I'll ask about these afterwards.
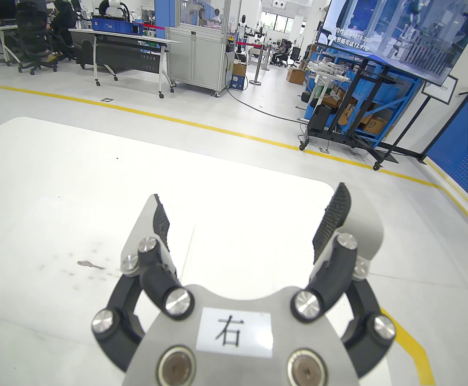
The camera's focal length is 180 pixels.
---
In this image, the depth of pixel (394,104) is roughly 222 cm.
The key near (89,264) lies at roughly 25 cm from the camera.
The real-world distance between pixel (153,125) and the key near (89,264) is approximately 207 cm.
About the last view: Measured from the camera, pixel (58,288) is 22 cm away.
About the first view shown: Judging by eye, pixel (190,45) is 268 cm from the camera.
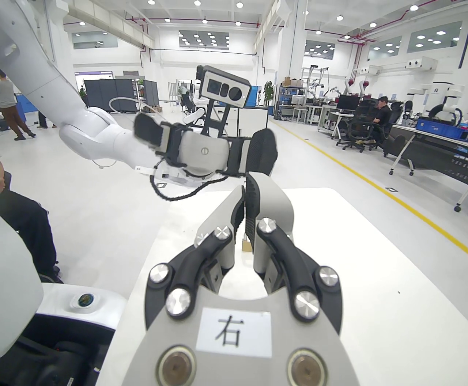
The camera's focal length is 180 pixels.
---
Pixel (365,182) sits 248 cm from the camera.
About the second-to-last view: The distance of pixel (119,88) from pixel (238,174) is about 322 cm.
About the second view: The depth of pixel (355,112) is 398 cm.
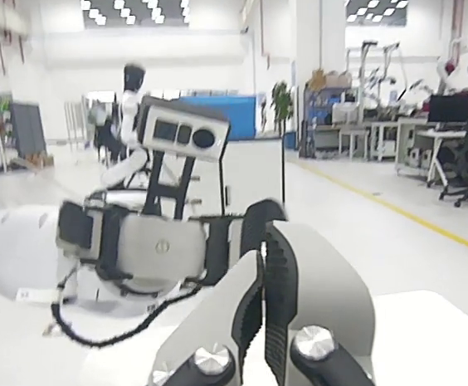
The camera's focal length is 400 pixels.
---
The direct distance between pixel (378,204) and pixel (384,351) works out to 426 cm.
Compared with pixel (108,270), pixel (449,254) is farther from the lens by 261 cm.
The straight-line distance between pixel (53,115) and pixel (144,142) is 765 cm.
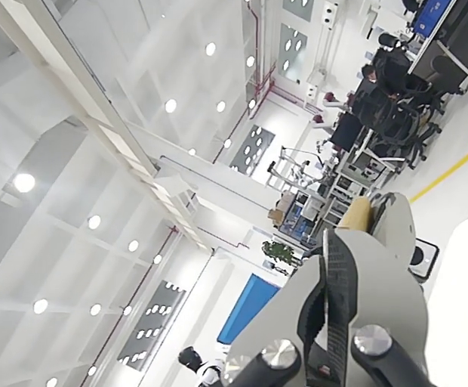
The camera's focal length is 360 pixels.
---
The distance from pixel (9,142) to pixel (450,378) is 484 cm.
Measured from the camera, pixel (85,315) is 681 cm away.
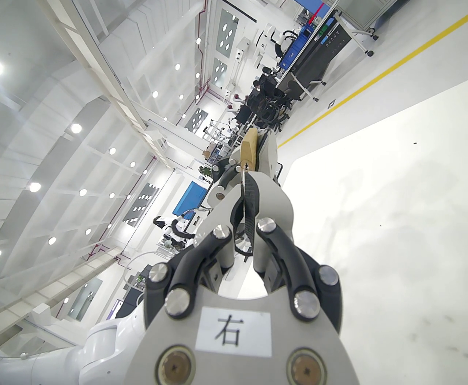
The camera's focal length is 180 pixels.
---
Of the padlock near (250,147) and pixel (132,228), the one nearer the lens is the padlock near (250,147).
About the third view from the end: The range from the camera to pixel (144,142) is 30 cm.
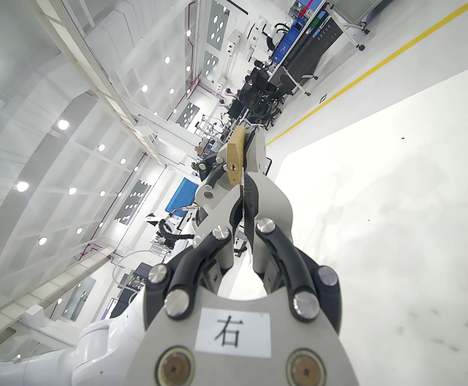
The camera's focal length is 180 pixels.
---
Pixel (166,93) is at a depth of 671 cm.
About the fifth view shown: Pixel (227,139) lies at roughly 686 cm from the camera.
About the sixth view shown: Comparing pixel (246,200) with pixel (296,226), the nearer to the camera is pixel (246,200).
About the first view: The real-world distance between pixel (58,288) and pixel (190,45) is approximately 343 cm.
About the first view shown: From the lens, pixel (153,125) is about 201 cm away.
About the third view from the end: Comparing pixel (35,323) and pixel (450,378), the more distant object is pixel (35,323).
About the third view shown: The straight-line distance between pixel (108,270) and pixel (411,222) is 397 cm.
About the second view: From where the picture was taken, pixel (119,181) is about 247 cm away.
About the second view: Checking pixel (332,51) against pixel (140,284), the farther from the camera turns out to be pixel (332,51).
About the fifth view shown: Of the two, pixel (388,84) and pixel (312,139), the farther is pixel (312,139).
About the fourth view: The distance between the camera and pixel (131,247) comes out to 737 cm.
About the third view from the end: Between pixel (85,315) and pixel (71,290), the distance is 80 cm.
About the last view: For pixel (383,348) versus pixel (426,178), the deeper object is pixel (426,178).
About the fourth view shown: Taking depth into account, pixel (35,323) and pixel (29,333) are 17 cm apart.
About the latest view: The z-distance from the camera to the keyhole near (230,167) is 20 cm.
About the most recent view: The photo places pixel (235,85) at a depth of 720 cm.
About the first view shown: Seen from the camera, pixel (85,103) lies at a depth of 217 cm.
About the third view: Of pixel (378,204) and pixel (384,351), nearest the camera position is pixel (384,351).
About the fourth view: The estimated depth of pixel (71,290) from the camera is 629 cm.
